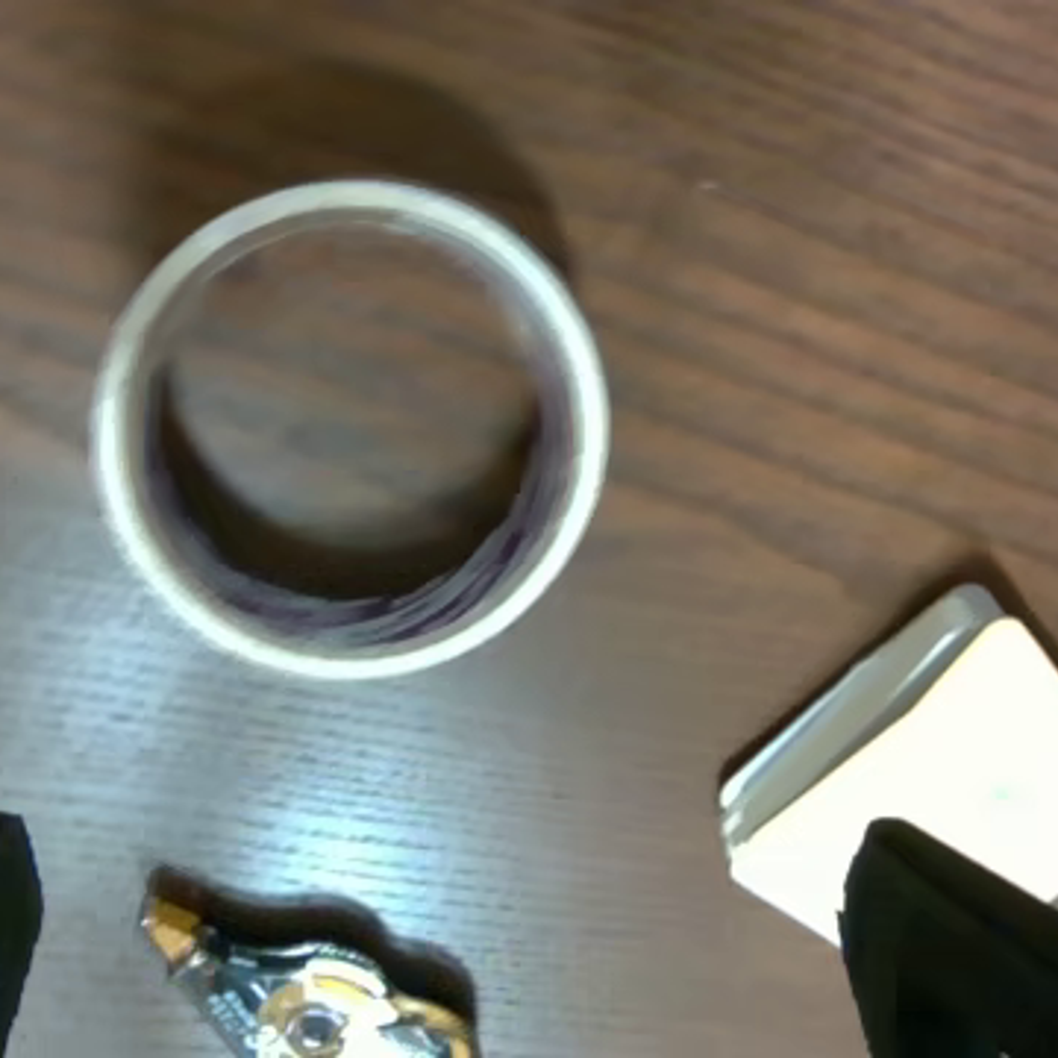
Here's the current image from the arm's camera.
To grasp the white tape roll, the gripper must open about 89 mm.
Measured from the camera, the farther of the small yellow spiral-bound notebook and the white tape roll is the small yellow spiral-bound notebook.
